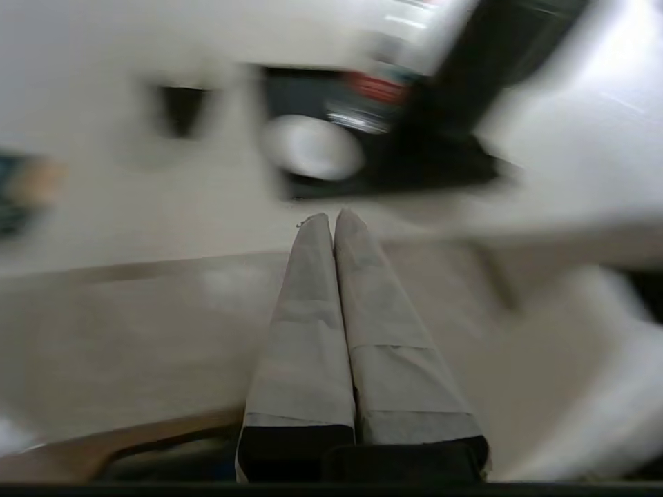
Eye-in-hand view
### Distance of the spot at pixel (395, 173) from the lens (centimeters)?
Roughly 65.1 centimeters

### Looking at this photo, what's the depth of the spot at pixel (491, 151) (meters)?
Roughly 0.724 meters

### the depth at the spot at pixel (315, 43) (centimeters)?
Roughly 76.8 centimeters

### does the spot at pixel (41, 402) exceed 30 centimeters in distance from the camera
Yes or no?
Yes

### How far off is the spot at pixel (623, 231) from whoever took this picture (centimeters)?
Roughly 73.4 centimeters

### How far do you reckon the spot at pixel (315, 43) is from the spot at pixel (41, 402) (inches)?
Roughly 26.2 inches

